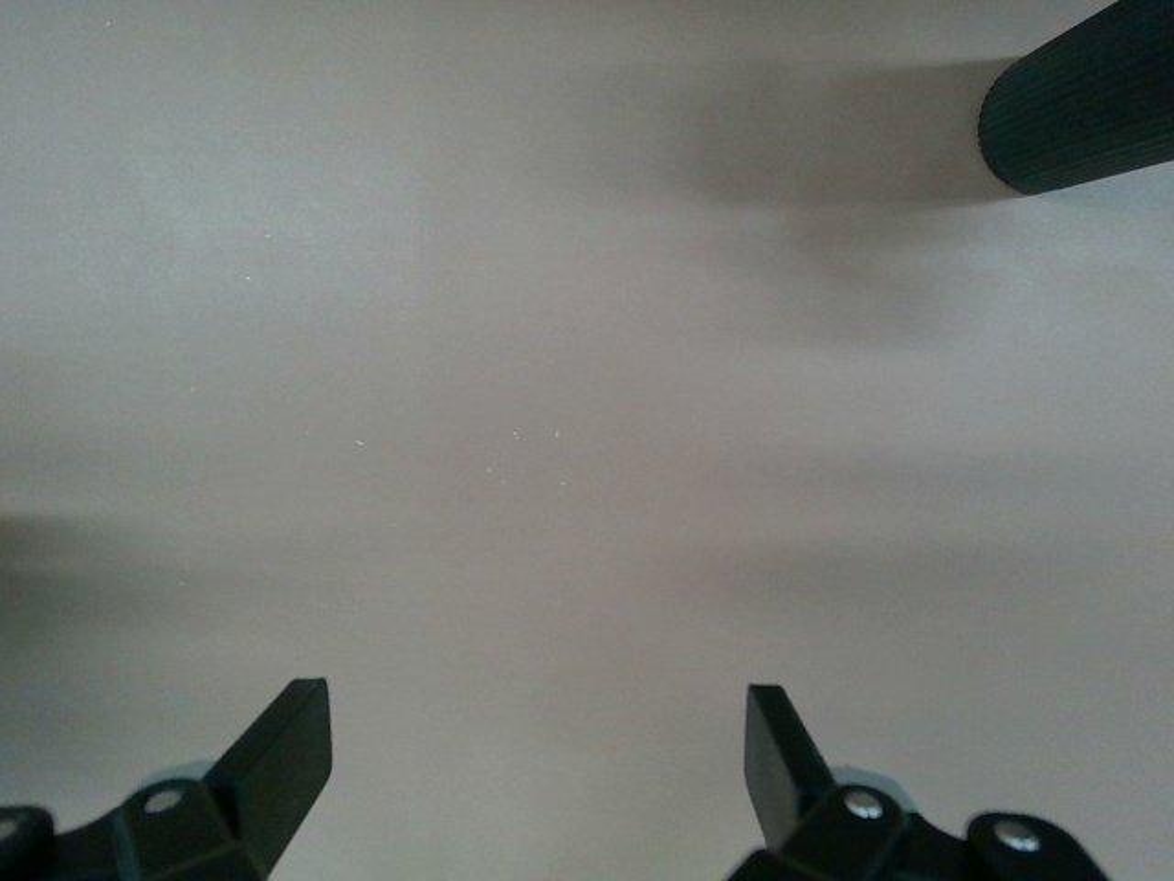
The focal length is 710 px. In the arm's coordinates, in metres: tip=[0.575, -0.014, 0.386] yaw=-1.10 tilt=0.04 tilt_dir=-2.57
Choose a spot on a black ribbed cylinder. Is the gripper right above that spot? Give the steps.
Black ribbed cylinder: pixel (1083, 111)
Going straight down, the gripper lands at: (570, 442)
Offset right in the picture ≈ 0.290 m
Offset up in the picture ≈ 0.205 m
Picture right, in the arm's axes = (cos(yaw), sin(yaw)) = (cos(-1.10), sin(-1.10)) = (0.454, -0.891)
Picture up, in the arm's axes = (-sin(yaw), cos(yaw)) = (0.891, 0.454)
Move = offset right × picture right + offset up × picture up = 0.290 × (0.454, -0.891) + 0.205 × (0.891, 0.454) = (0.314, -0.165) m
New position = tip + move = (0.575, -0.014) + (0.314, -0.165) = (0.889, -0.179) m
Length of the move = √(0.314² + (-0.165)²) = 0.355 m
Lined up (within 0.02 m)? 0.355 ≥ 0.02, so no
